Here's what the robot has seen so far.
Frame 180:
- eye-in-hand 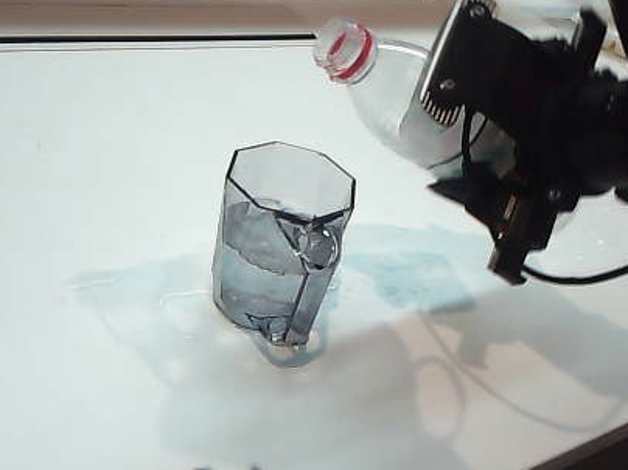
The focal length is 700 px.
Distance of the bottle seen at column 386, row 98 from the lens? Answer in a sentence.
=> Judging by eye, the bottle seen at column 386, row 98 is 41.4 centimeters from the camera.
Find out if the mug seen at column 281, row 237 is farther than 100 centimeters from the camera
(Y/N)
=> N.
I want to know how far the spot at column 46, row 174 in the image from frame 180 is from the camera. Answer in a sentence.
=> The spot at column 46, row 174 in the image from frame 180 appears at a camera distance of 53.8 centimeters.
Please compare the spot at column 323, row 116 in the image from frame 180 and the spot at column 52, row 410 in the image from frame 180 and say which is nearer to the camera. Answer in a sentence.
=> Between the spot at column 323, row 116 in the image from frame 180 and the spot at column 52, row 410 in the image from frame 180, the one that comes first in depth is the spot at column 52, row 410 in the image from frame 180.
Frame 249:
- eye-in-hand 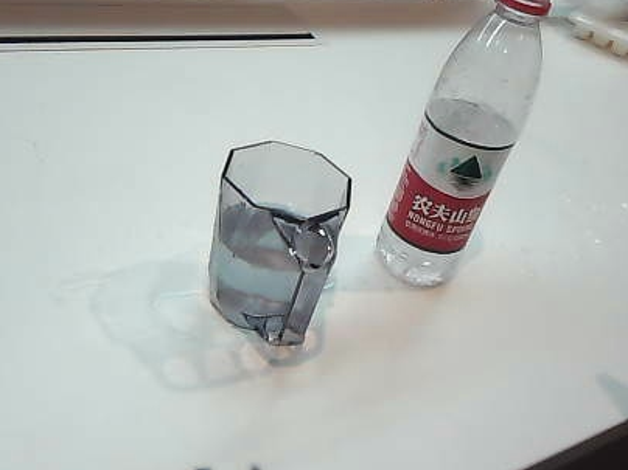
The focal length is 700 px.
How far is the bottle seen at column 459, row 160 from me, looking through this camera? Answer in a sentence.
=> The camera sees the bottle seen at column 459, row 160 at a depth of 46.4 centimeters.
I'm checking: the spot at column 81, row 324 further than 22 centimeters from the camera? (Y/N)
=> Y.
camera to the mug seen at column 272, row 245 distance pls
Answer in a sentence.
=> In this image, the depth of the mug seen at column 272, row 245 is roughly 40.4 centimeters.
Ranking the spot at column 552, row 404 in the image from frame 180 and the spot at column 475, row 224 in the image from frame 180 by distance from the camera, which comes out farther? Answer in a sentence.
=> As for the spot at column 552, row 404 in the image from frame 180 and the spot at column 475, row 224 in the image from frame 180, the farther away is the spot at column 475, row 224 in the image from frame 180.
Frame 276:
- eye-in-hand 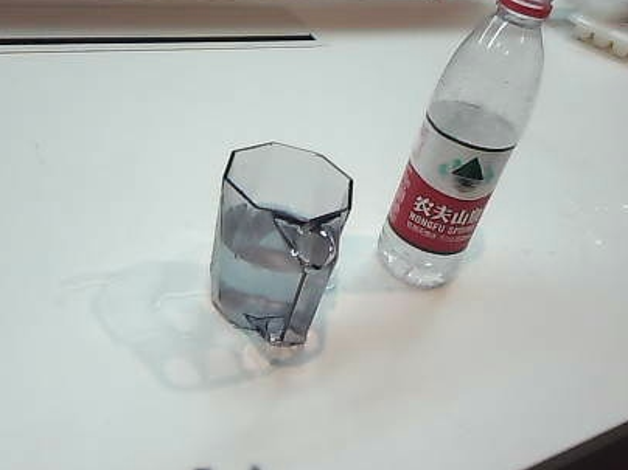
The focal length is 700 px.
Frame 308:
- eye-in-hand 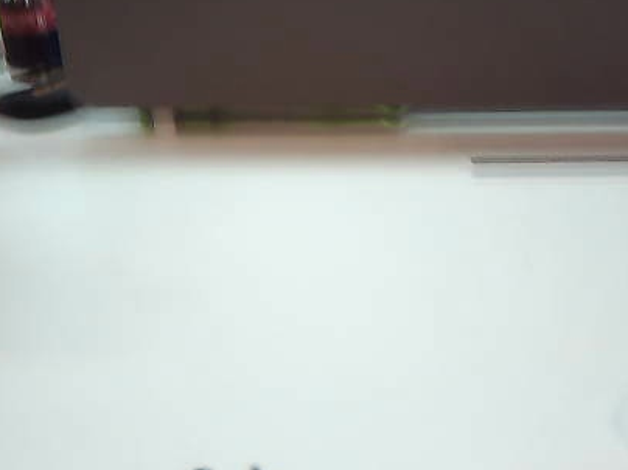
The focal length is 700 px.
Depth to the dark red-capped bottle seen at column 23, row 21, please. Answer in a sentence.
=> The camera depth at the dark red-capped bottle seen at column 23, row 21 is 90.2 centimeters.
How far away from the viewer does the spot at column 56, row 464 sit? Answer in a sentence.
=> The spot at column 56, row 464 is at a depth of 33.8 centimeters.
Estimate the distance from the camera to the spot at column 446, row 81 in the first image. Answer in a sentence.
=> The spot at column 446, row 81 in the first image appears at a camera distance of 38.1 centimeters.
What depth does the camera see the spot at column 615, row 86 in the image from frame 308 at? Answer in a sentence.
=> In camera coordinates, the spot at column 615, row 86 in the image from frame 308 has a depth of 78.8 centimeters.
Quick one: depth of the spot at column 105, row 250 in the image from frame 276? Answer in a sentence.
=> The range from the camera to the spot at column 105, row 250 in the image from frame 276 is 48.8 centimeters.
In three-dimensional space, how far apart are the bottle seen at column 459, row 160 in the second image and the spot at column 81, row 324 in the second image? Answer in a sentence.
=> Taking depth into account, the bottle seen at column 459, row 160 in the second image and the spot at column 81, row 324 in the second image are 26.2 centimeters apart.
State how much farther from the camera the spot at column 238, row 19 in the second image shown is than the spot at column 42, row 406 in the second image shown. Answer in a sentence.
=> The range offset of the spot at column 238, row 19 in the second image shown beyond the spot at column 42, row 406 in the second image shown is 49.1 centimeters.
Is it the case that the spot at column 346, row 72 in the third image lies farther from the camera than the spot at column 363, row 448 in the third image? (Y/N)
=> Y.
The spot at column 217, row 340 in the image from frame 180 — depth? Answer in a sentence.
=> The spot at column 217, row 340 in the image from frame 180 is at a depth of 44.9 centimeters.
